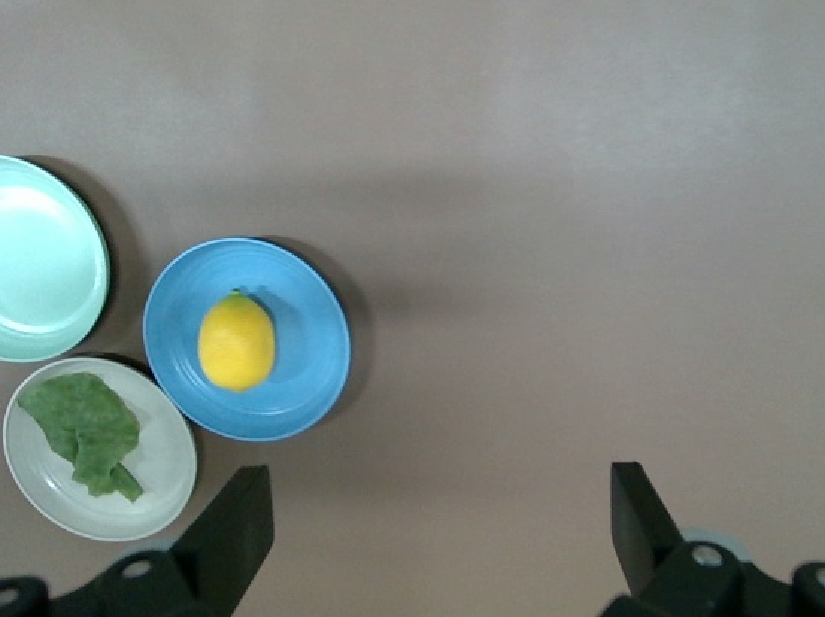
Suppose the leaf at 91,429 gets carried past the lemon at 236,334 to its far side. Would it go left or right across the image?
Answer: right
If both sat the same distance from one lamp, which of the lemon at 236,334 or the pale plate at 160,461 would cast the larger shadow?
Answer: the pale plate
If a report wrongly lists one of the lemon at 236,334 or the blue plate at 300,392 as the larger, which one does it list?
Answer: the lemon
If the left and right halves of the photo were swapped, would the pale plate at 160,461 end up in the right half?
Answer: yes
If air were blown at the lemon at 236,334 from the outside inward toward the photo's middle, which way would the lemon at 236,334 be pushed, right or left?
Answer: right
